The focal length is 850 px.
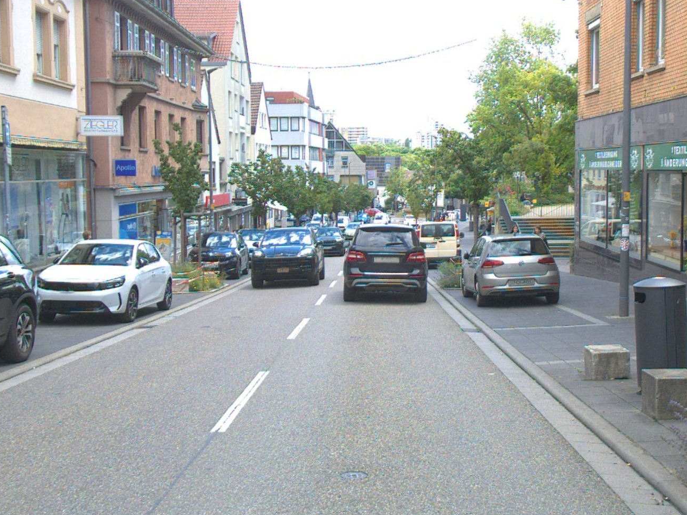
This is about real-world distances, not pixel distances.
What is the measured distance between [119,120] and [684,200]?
19.7 meters

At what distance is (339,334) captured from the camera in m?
13.6

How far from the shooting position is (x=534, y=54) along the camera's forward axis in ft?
234

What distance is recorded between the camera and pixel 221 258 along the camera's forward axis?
28974 mm

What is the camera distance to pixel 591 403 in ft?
25.5

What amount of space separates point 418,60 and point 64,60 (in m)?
10.8

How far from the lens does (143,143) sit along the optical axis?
1365 inches

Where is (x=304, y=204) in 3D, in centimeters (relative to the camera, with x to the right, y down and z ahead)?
(-265, -352, 5955)

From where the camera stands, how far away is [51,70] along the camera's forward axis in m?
24.6

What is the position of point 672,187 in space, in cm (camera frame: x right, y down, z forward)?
(778, -156, 1972)

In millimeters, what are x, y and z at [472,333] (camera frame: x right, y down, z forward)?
(2087, 1183, 13800)

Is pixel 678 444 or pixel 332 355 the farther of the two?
pixel 332 355

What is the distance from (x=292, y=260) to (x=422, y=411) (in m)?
17.7

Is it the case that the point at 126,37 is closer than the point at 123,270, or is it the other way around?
the point at 123,270

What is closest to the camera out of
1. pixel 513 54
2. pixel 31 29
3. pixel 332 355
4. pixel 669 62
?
pixel 332 355

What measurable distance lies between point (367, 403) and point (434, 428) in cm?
110

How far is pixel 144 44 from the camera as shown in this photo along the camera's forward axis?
34277mm

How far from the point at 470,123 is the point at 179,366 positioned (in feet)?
195

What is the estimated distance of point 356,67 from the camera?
27740mm

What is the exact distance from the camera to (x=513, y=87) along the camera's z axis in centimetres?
6553

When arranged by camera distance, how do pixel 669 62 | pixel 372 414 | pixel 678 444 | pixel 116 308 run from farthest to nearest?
1. pixel 669 62
2. pixel 116 308
3. pixel 372 414
4. pixel 678 444

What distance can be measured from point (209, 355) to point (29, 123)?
1387 centimetres
